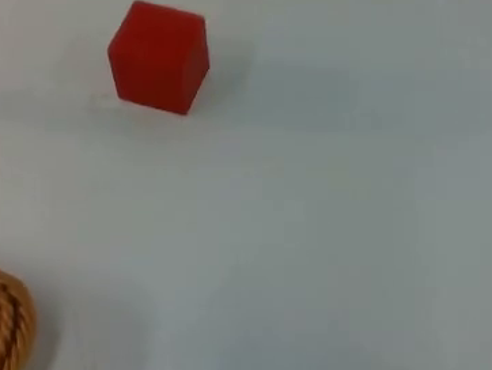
Which half of a mirrored copy of this photo contains the red cube at (158, 51), left or right?
[A] right
[B] left
Answer:
A
Measured horizontally, which side edge of the photo is a shorter distance from the red cube at (158, 51): left or right?
[A] left
[B] right
Answer:
A
